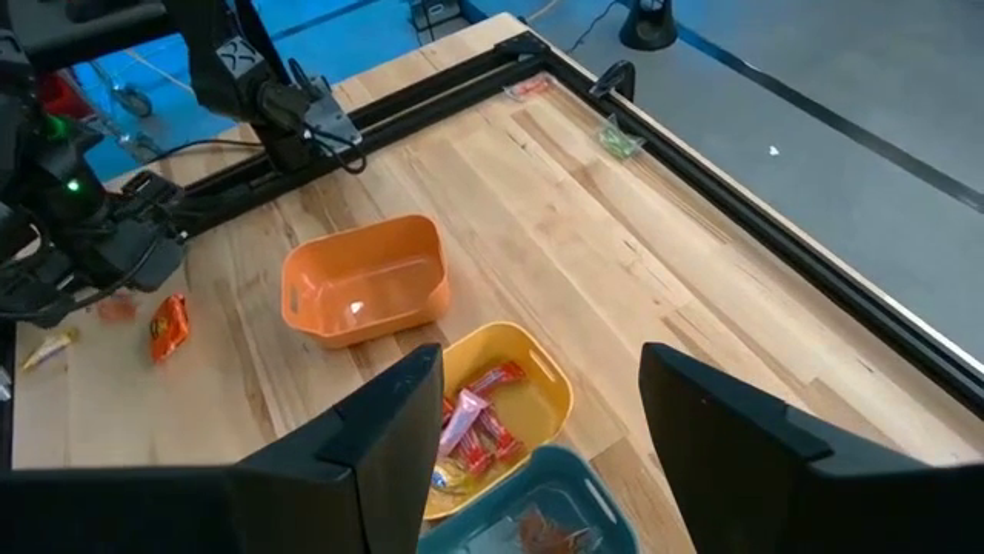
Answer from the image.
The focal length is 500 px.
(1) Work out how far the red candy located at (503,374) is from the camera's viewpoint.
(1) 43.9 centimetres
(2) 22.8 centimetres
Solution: 1
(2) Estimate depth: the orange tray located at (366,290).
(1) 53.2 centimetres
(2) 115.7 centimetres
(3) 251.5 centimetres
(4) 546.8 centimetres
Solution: 1
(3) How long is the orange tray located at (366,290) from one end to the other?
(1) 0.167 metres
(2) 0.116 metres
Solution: 1
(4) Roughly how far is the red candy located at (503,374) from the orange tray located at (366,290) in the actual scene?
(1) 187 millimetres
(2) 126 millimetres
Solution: 1
